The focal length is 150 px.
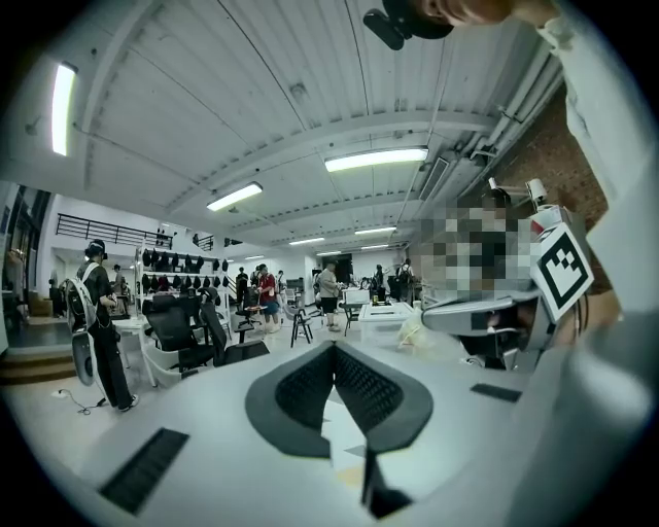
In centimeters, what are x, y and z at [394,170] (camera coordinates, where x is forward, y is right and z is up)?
(224.7, 109.8, 156.8)

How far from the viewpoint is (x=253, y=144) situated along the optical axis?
60.84 inches

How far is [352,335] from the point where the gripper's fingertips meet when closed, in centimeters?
322.3

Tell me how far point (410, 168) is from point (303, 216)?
2.45 m

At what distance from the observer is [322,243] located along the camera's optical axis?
4772 mm

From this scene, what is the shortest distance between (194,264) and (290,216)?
2454 millimetres

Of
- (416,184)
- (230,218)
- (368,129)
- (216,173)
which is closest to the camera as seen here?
(368,129)

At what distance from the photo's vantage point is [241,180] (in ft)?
7.20

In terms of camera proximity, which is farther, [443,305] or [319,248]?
[319,248]

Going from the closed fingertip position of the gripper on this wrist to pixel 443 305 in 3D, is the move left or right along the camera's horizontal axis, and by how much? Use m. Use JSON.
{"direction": "right", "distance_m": 0.131}

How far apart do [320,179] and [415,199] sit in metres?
1.99

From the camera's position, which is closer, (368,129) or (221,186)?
(368,129)

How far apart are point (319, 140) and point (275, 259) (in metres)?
4.06

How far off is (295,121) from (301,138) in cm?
19.9

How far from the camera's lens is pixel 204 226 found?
11.111 ft

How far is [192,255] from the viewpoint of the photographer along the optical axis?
102.48 inches

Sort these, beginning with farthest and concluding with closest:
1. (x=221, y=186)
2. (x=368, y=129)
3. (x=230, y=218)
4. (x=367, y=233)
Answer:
(x=367, y=233), (x=230, y=218), (x=221, y=186), (x=368, y=129)

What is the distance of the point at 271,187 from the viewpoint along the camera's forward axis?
2.56 m

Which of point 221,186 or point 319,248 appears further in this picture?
point 319,248

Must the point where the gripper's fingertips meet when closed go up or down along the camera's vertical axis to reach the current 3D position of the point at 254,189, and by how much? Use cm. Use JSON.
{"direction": "up", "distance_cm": 111.6}

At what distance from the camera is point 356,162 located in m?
1.60

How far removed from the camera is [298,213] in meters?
3.60

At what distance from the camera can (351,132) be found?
133.9 centimetres

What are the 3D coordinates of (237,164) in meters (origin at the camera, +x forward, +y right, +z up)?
(1.745, -1.265, 1.385)

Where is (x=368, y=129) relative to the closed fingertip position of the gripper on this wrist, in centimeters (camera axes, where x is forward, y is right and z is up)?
(118.1, 39.9, 146.2)

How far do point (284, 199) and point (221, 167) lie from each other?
139.0cm

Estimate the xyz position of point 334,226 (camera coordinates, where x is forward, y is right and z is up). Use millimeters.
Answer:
(4691, 158, 1146)
